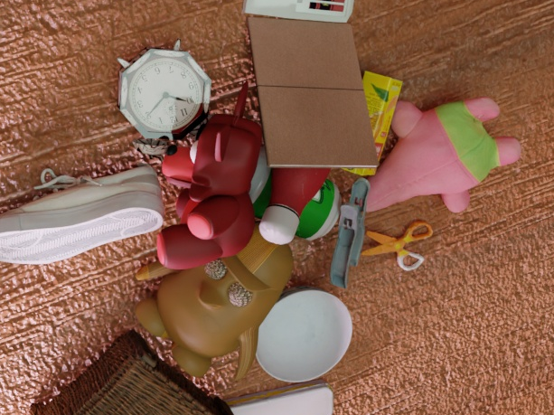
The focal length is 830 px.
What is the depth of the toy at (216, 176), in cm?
97.5
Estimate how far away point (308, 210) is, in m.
1.059
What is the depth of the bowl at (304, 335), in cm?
118.6
